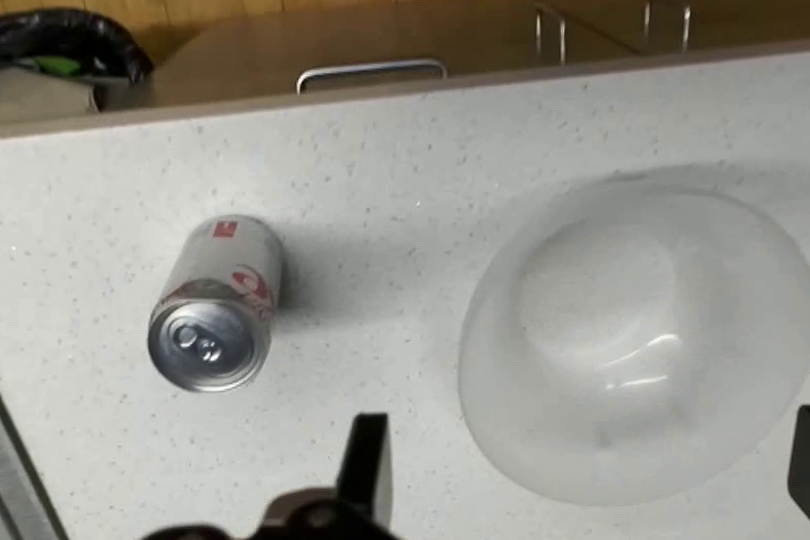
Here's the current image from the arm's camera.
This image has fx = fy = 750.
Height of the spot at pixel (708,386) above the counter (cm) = 4.0
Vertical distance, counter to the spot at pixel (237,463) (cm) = 0.0
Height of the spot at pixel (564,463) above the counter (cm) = 6.8
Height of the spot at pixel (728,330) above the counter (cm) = 2.9
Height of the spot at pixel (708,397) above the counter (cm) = 4.5
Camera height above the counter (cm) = 41.9
